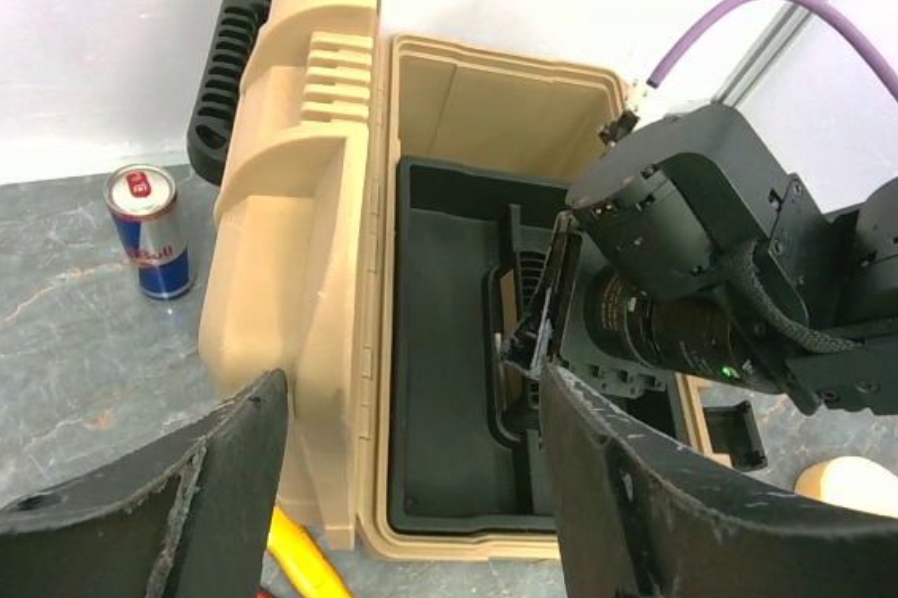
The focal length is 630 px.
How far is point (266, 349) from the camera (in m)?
0.159
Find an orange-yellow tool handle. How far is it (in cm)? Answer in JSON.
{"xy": [313, 578], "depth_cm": 47.0}
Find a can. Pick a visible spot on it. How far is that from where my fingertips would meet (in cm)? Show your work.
Where the fingertips would meet: pixel (412, 388), depth ≈ 14.9 cm
Can: pixel (142, 196), depth ≈ 47.5 cm
Ahead = object depth − fingertip depth = 47.5 − 14.9 = 32.6 cm
Right of the fingertips ≈ -21.2 cm
Down from the fingertips ≈ -10.3 cm
Distance = √(ahead² + right² + down²) = √(32.6² + (-21.2)² + (-10.3)²) = 40.2 cm
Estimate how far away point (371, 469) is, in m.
0.366
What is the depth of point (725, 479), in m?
0.084
